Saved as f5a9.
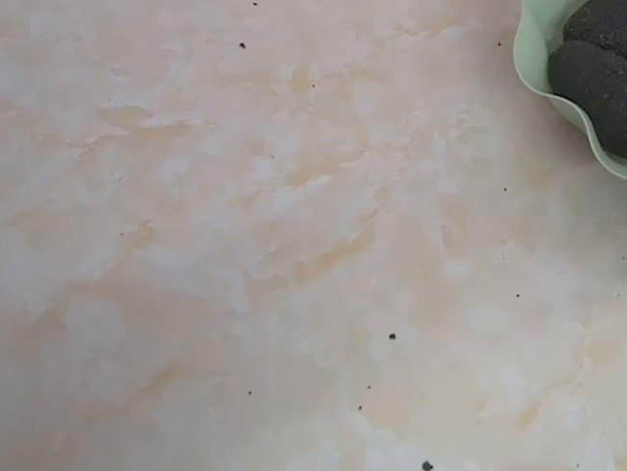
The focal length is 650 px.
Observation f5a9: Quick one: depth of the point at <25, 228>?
Around 383 mm
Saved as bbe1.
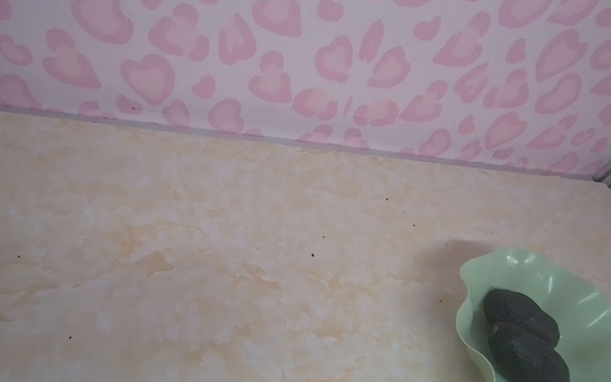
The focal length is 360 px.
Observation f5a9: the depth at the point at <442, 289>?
Around 364 mm
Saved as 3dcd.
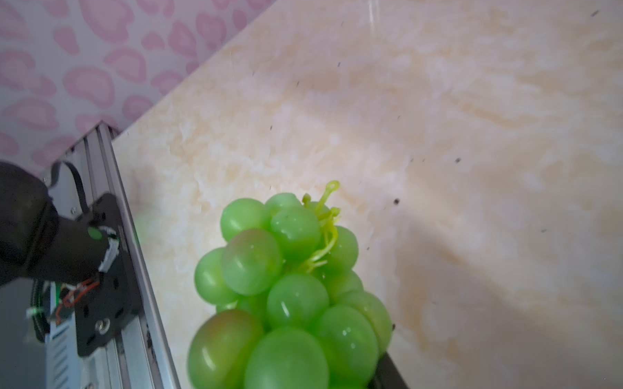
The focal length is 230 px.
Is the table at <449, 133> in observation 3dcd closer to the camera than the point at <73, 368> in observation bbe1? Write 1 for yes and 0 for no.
1
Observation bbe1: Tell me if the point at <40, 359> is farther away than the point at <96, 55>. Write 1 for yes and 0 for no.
0
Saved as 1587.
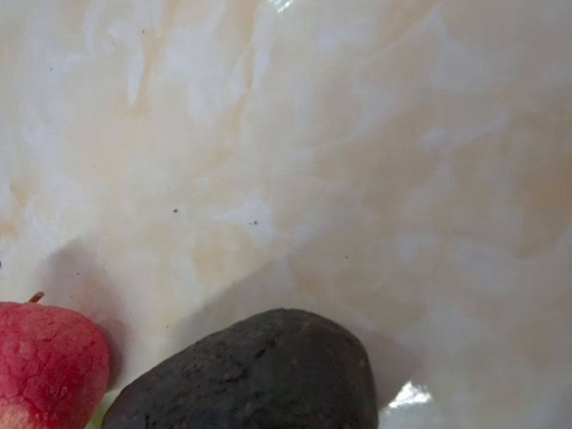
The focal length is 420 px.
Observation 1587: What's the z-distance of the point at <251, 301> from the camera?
Around 138 mm
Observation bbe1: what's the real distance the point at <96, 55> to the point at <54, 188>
Around 182 mm
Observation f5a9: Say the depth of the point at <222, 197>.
Around 389 mm
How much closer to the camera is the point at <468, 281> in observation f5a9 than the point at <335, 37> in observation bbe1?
156 mm
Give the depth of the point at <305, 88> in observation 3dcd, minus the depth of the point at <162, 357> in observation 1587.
155 mm
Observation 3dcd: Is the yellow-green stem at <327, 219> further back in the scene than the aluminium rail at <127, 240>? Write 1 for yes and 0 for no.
0
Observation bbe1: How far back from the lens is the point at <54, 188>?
Around 415 mm
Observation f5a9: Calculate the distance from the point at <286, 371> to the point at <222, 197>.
Around 100 mm
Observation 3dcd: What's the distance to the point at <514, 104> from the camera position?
Around 211 mm
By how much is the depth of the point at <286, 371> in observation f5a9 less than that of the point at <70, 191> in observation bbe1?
69 mm
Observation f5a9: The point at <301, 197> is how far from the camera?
Around 389 mm
